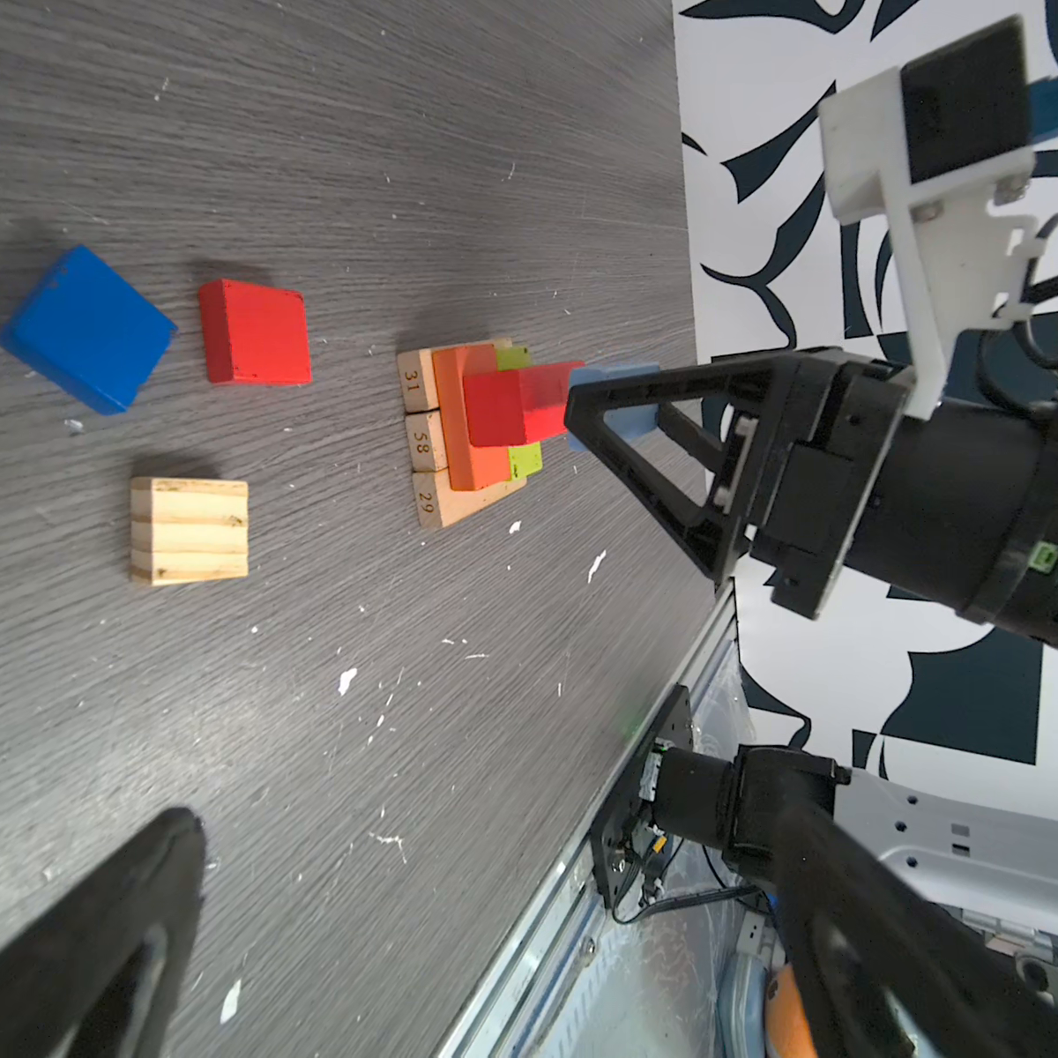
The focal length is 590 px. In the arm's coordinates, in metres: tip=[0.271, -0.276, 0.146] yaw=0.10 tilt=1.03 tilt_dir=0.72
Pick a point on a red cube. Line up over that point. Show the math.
Red cube: at (252, 317)
Going straight down, the gripper lands at: (112, 708)
Error right in the picture ≈ 0.030 m
Error up in the picture ≈ 0.113 m
Picture right, in the arm's axes = (cos(yaw), sin(yaw)) = (cos(0.10), sin(0.10)) = (0.995, 0.100)
Picture up, in the arm's axes = (-sin(yaw), cos(yaw)) = (-0.100, 0.995)
Move = error right · picture right + error up · picture up = 0.030 · (0.995, 0.100) + 0.113 · (-0.100, 0.995) = (0.019, 0.115) m
Goal = tip + move = (0.271, -0.276) + (0.019, 0.115) = (0.290, -0.161) m
Distance to move = √(0.019² + 0.115²) = 0.117 m
Lined up before moving (within 0.02 m)? 0.117 ≥ 0.02, so no
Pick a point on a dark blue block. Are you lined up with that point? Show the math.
Dark blue block: at (87, 332)
Going straight down, the gripper lands at: (112, 708)
Error right in the picture ≈ -0.016 m
Error up in the picture ≈ 0.096 m
Picture right, in the arm's axes = (cos(yaw), sin(yaw)) = (cos(0.10), sin(0.10)) = (0.995, 0.100)
Picture up, in the arm's axes = (-sin(yaw), cos(yaw)) = (-0.100, 0.995)
Move = error right · picture right + error up · picture up = -0.016 · (0.995, 0.100) + 0.096 · (-0.100, 0.995) = (-0.026, 0.094) m
Goal = tip + move = (0.271, -0.276) + (-0.026, 0.094) = (0.245, -0.182) m
Distance to move = √((-0.026)² + 0.094²) = 0.098 m
Lined up (within 0.02 m)? 0.098 ≥ 0.02, so no
